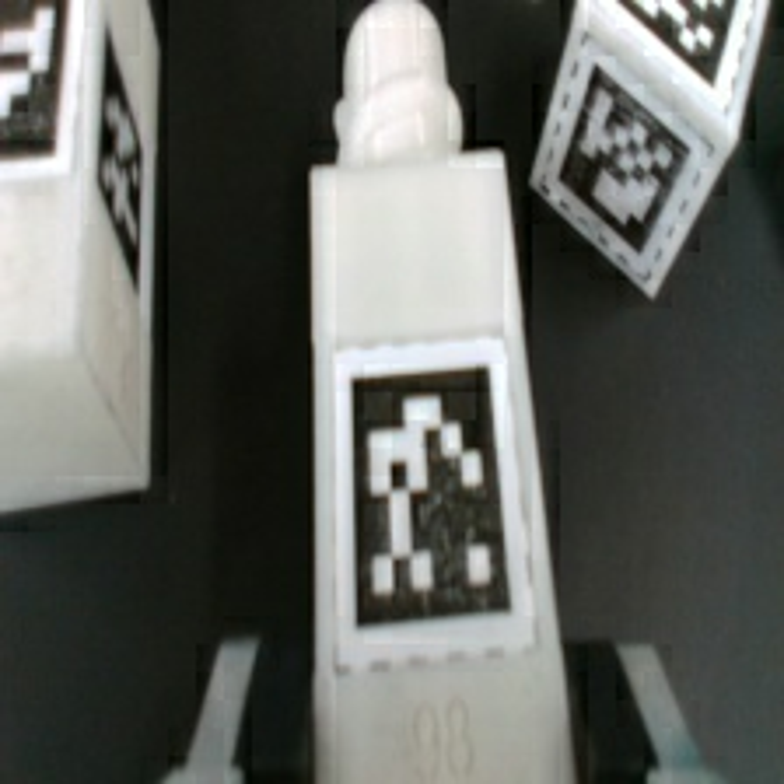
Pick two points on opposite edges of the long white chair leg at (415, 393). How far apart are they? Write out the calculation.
Physical span ~ 3.0 cm
Opposite edges: (316, 397), (530, 389)
Span in the image = sqrt((530 - 316)**2 + (397 - 389)**2) = 214 px
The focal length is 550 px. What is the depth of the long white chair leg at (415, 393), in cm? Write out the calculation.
Depth = focal length * physical span / span in the image = 550 * 3.0 / 214 = 7.7 cm
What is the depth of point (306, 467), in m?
0.105
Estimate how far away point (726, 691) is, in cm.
10.4
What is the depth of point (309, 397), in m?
0.109
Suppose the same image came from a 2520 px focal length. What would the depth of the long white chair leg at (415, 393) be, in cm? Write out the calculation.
Depth = focal length * physical span / span in the image = 2520 * 3.0 / 214 = 35.3 cm
